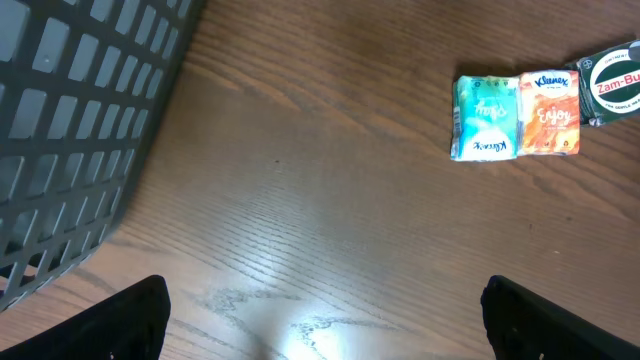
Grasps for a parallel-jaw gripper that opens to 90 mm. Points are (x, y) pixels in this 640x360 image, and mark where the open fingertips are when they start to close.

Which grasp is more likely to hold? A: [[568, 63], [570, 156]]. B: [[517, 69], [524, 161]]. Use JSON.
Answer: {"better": "B", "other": "slips"}

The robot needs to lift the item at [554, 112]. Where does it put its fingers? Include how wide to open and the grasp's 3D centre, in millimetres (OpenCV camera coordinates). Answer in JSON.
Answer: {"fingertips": [[505, 165], [506, 69]], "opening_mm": 90, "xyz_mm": [173, -60, 306]}

